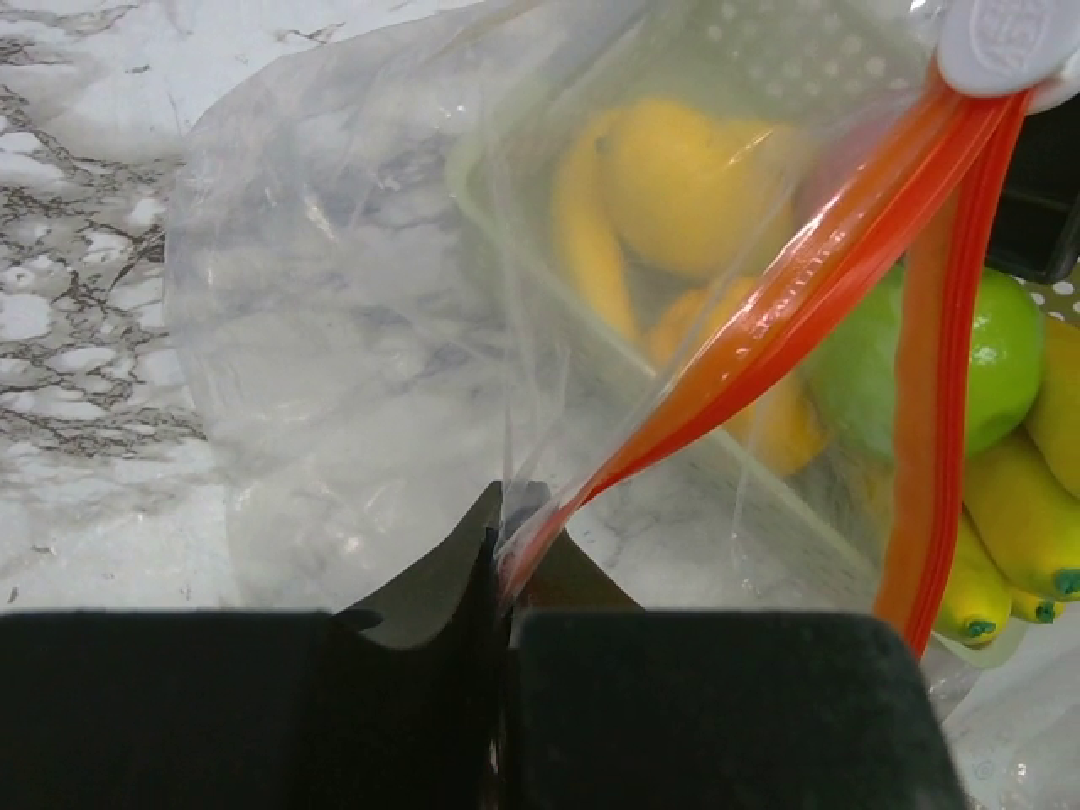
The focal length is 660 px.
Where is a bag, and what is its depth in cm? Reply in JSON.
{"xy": [643, 253], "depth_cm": 31.0}
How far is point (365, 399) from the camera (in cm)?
30.6
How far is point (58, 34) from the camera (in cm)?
30.5
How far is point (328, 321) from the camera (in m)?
0.308
